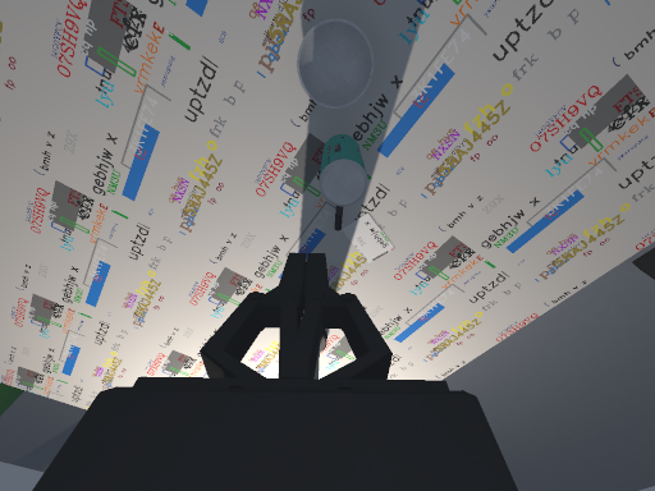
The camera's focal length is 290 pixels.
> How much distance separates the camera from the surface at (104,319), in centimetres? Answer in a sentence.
The surface at (104,319) appears at a camera distance of 62.1 cm.
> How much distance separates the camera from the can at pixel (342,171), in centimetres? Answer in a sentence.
The can at pixel (342,171) appears at a camera distance of 30.5 cm.
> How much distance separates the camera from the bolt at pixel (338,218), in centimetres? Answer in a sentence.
The bolt at pixel (338,218) appears at a camera distance of 46.7 cm.
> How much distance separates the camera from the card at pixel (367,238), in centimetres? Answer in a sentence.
The card at pixel (367,238) appears at a camera distance of 50.1 cm.
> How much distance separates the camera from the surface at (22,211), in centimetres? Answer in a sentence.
The surface at (22,211) appears at a camera distance of 49.0 cm.
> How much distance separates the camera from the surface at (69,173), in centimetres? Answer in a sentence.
The surface at (69,173) appears at a camera distance of 45.2 cm.
